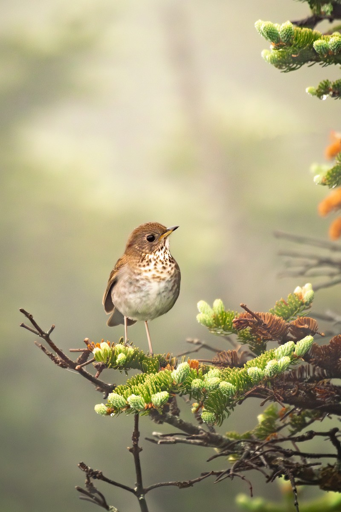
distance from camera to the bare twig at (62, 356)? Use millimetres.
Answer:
686 mm.
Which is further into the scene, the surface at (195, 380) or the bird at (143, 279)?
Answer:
The bird at (143, 279).
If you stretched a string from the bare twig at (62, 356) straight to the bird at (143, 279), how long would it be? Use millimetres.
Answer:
180 mm.
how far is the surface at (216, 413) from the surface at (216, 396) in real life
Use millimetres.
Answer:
16 mm.
